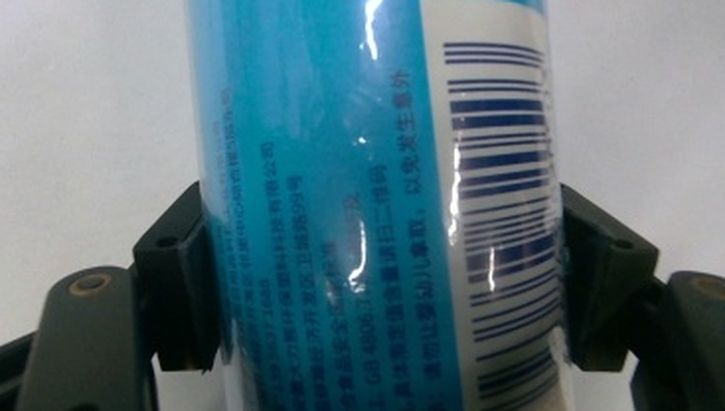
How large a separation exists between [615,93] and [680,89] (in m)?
0.018

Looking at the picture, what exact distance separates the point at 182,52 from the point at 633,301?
110 mm

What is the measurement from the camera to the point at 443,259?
58mm

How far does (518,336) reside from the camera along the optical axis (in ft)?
0.210

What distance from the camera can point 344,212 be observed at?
5.8cm

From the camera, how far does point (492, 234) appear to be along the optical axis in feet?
0.199

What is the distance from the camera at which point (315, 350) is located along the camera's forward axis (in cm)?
6.0

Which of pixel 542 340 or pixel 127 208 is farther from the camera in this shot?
pixel 127 208

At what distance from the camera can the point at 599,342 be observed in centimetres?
7.8

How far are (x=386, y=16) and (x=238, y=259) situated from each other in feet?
0.134

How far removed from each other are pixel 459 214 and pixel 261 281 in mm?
30

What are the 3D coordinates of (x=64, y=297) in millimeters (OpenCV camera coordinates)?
(-48, 15, 67)

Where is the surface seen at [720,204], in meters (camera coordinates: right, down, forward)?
(0.097, 0.000, 0.119)

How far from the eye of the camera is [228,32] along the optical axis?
0.062 m

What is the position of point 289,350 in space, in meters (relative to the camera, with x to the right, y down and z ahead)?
(-0.011, 0.021, 0.062)

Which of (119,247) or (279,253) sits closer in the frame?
(279,253)

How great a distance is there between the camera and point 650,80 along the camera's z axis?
11.6 cm

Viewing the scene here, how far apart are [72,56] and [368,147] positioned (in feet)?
0.292

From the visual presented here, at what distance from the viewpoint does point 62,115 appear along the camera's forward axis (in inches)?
4.02
